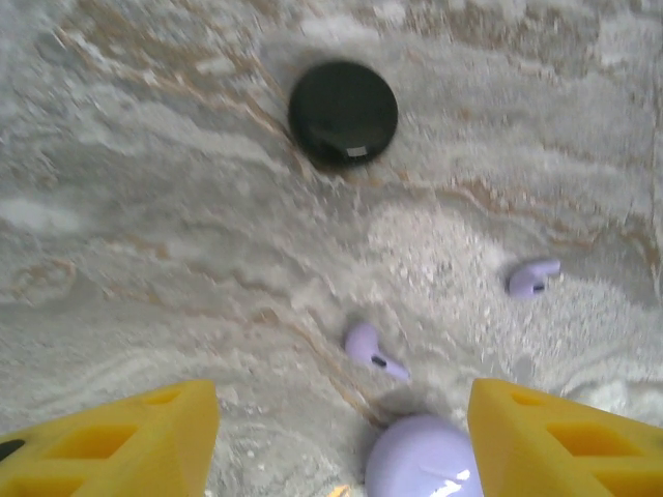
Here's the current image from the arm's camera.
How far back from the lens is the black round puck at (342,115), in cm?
17.4 centimetres
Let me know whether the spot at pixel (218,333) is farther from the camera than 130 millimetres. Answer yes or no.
yes
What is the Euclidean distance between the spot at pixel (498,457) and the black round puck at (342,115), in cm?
14.1 centimetres
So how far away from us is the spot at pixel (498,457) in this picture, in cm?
7.1 centimetres
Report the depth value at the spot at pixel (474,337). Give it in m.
0.194 metres
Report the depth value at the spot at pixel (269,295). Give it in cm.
17.7 centimetres
